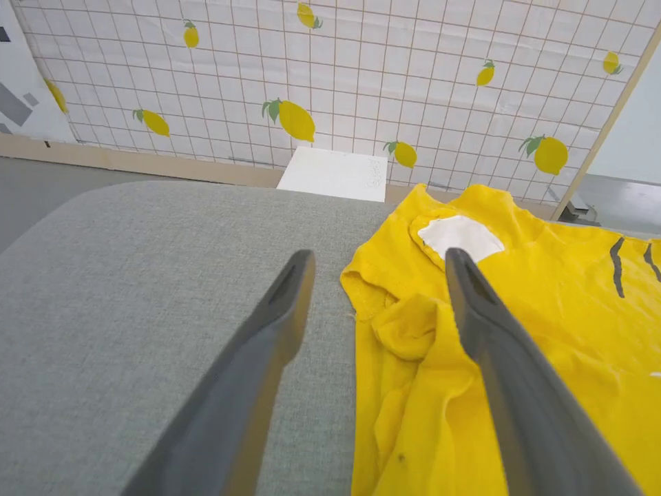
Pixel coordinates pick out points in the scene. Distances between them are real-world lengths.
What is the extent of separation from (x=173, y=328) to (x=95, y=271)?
3.55 inches

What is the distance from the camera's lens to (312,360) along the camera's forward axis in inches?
7.85

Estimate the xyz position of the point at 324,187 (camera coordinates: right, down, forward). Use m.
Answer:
(-0.011, -0.129, 0.704)

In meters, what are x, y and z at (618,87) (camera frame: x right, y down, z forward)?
(0.578, -0.323, 0.592)

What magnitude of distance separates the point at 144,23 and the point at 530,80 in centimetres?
77.8

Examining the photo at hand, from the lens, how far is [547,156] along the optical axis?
716mm

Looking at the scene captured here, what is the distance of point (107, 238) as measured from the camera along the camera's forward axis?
0.939 feet

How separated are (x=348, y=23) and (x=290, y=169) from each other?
308mm

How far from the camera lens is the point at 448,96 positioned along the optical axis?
670 millimetres

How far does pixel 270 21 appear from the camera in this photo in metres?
0.63

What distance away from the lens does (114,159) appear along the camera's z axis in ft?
3.06

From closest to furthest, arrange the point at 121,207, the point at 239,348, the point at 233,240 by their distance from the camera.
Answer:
the point at 239,348 < the point at 233,240 < the point at 121,207

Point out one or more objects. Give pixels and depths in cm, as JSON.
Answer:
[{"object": "lemon-printed grid backdrop", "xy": [368, 69], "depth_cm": 66.2}]

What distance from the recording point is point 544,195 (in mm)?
786

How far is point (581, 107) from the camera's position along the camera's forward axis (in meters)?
0.63

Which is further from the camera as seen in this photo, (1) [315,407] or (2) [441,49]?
(2) [441,49]

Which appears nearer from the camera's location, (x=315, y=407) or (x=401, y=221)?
(x=315, y=407)

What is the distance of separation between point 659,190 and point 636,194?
66 mm
